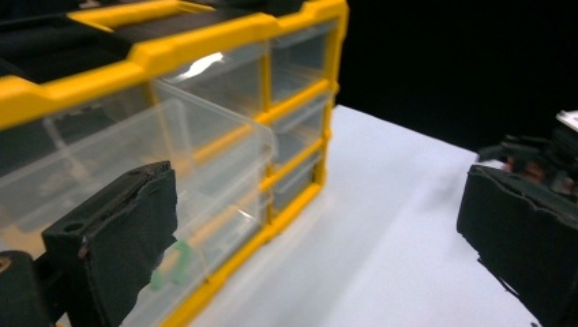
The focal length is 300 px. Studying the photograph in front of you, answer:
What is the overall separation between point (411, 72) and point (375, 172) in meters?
0.837

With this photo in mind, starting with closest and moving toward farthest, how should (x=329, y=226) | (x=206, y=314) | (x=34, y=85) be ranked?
1. (x=34, y=85)
2. (x=206, y=314)
3. (x=329, y=226)

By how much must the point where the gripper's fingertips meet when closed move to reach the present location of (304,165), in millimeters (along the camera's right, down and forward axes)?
(13, -5, 323)

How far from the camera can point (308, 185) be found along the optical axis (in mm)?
506

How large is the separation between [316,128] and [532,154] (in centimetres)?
32.3

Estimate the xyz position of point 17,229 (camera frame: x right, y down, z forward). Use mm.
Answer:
(-135, 33, 146)

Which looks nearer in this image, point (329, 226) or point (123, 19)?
point (123, 19)

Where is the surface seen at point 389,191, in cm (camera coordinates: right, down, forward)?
(18.4, 5.0, 54.3)

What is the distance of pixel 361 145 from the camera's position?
2.142 ft

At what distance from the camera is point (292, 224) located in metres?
0.478

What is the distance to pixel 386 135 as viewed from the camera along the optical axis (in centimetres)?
68.4

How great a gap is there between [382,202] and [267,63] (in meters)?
0.339

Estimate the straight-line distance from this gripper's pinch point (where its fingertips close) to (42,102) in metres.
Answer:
0.151

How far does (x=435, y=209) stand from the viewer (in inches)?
20.16

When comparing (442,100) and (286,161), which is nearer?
(286,161)

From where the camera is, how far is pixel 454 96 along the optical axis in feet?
3.848

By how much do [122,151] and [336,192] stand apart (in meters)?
0.410

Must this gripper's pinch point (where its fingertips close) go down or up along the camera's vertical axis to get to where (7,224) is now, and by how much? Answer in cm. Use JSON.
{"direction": "down", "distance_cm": 2.2}

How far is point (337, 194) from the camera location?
53.2 cm

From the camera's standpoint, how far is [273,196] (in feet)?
1.298

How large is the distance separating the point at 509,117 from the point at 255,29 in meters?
1.197

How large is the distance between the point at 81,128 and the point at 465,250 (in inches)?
19.84

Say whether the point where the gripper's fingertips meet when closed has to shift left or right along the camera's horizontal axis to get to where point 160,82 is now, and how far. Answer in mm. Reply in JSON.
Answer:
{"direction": "left", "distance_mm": 96}

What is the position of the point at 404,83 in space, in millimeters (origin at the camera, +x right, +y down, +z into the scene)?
(498, -347, 1276)

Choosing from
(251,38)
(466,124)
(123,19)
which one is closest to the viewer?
(251,38)

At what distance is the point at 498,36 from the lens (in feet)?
3.276
